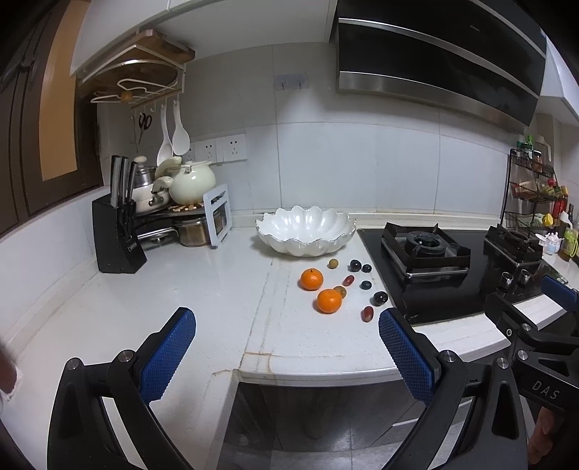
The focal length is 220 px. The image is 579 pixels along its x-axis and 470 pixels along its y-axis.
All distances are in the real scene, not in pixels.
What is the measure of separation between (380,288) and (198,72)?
2.919 feet

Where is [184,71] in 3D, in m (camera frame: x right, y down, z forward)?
(-0.335, -0.568, 0.500)

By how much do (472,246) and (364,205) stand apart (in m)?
0.424

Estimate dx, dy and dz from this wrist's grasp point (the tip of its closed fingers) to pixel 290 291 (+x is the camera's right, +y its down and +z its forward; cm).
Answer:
(0.8, 6.0, 31.9)

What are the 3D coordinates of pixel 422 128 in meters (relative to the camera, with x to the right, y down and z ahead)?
(0.479, -0.414, 0.595)

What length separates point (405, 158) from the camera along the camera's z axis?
65.6 cm

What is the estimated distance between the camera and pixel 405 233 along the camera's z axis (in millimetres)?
587

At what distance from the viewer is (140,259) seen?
1.855 ft

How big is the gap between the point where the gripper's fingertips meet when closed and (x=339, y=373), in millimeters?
210

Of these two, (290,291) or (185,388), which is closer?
(185,388)

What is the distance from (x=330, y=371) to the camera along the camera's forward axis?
0.885 feet

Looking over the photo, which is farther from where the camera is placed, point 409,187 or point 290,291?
point 409,187

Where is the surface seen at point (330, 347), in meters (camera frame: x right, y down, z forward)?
(0.067, 0.156, 0.311)

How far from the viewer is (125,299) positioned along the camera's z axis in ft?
1.384

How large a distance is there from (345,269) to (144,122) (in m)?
0.795

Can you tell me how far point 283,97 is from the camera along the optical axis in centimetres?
61.0

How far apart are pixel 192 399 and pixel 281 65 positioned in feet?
2.863

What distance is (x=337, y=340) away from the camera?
324mm

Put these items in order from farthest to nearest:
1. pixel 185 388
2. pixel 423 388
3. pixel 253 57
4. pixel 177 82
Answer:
pixel 253 57 > pixel 177 82 > pixel 185 388 > pixel 423 388

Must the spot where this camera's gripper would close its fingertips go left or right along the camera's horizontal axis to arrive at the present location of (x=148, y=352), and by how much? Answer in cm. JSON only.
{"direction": "left", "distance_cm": 5.5}

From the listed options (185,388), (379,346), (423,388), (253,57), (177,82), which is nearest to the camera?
(423,388)

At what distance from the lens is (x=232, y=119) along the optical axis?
0.654 meters

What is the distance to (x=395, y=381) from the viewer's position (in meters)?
0.277

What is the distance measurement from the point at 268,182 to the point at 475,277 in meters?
0.705

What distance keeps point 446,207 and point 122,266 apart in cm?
114.8

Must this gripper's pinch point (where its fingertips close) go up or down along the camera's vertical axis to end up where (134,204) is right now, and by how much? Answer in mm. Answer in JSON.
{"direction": "up", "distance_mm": 148}

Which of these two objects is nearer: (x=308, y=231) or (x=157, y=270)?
(x=157, y=270)
